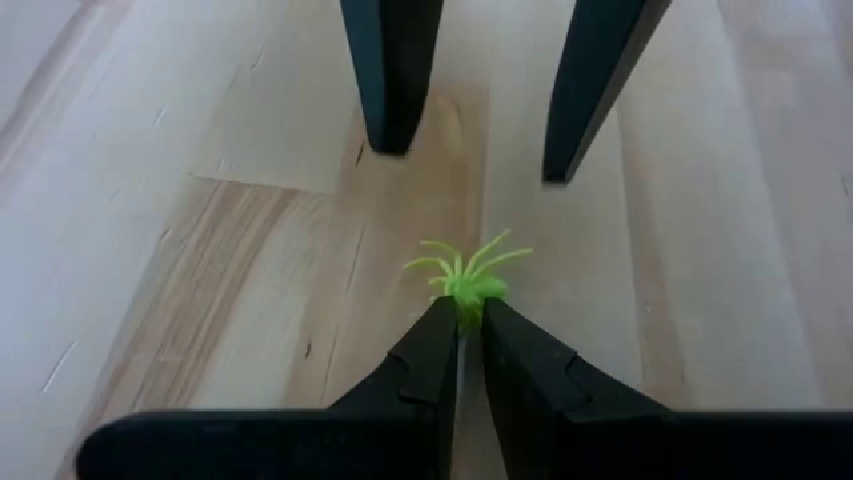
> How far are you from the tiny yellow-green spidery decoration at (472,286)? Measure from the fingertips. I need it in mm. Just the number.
9
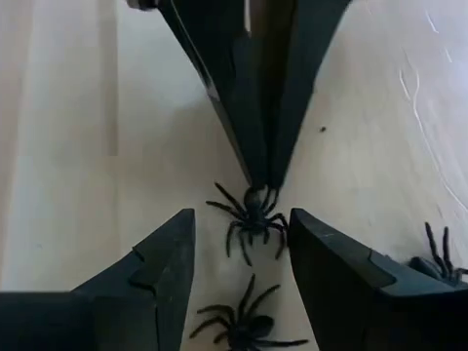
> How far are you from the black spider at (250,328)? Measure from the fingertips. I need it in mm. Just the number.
32
